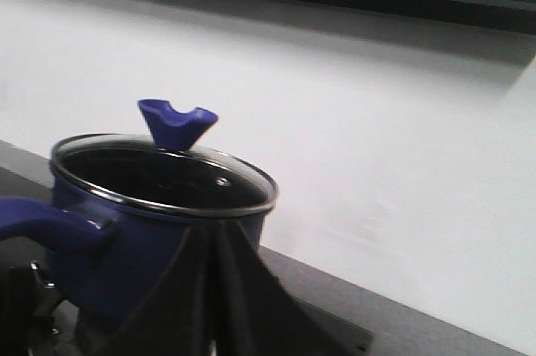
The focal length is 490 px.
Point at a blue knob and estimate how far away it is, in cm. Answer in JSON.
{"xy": [175, 123], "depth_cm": 34.8}
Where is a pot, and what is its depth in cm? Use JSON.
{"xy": [128, 246], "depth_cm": 29.8}
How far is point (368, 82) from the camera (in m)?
0.568
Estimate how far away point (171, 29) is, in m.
0.688
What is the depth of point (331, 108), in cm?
58.9
